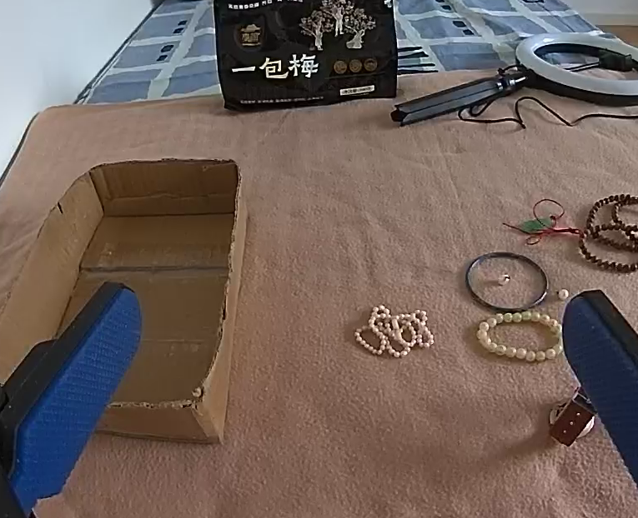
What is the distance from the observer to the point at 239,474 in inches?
12.61

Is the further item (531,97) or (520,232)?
(531,97)

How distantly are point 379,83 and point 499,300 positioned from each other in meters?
0.36

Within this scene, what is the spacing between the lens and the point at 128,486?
0.31 metres

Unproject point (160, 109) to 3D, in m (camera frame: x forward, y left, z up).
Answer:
(0.677, 0.225, 0.202)

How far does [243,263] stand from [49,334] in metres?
0.19

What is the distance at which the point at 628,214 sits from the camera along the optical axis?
453 millimetres

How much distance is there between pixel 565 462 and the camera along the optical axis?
297 millimetres

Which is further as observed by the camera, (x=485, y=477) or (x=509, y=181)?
(x=509, y=181)

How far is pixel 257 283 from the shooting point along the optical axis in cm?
44.3

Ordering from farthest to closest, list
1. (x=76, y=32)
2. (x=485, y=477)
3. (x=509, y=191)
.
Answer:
(x=76, y=32), (x=509, y=191), (x=485, y=477)

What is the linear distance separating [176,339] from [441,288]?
218mm

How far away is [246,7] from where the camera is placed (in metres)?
0.59

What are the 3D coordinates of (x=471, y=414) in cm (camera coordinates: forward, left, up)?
(33.5, -10.2, -11.1)

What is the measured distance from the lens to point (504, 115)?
0.61m

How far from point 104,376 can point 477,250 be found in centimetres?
39.5

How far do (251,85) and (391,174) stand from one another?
230 mm

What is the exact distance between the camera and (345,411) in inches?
13.75

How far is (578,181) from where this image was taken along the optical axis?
50.2 centimetres

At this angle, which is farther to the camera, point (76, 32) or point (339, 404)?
point (76, 32)

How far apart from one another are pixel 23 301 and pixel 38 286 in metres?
0.03

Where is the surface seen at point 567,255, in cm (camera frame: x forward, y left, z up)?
(42.8, -22.2, -0.5)

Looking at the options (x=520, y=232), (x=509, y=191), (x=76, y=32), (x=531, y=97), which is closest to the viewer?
(x=520, y=232)
